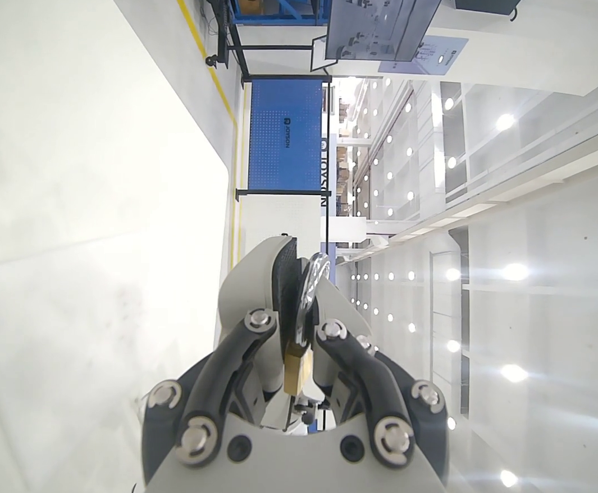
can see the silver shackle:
yes
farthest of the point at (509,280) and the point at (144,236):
the point at (509,280)
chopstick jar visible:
no
